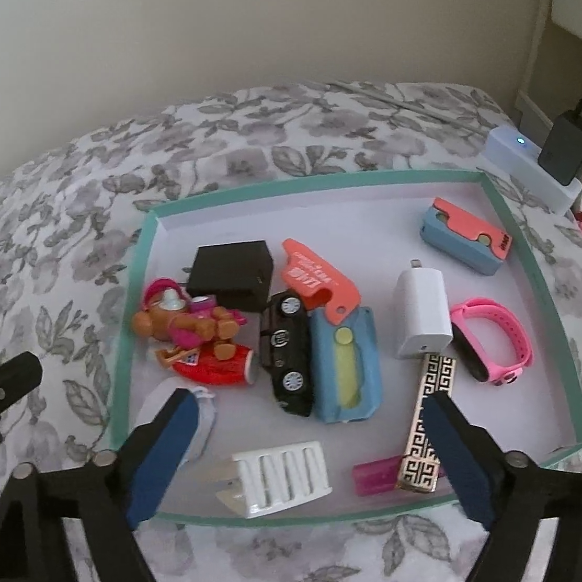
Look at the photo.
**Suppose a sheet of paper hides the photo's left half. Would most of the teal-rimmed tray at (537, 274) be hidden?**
no

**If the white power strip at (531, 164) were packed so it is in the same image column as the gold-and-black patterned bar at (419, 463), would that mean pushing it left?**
yes

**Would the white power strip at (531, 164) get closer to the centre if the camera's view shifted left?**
no

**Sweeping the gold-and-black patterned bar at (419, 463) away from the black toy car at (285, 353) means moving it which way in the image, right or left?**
right

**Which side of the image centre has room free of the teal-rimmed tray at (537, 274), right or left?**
left

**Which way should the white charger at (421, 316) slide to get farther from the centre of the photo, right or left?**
right

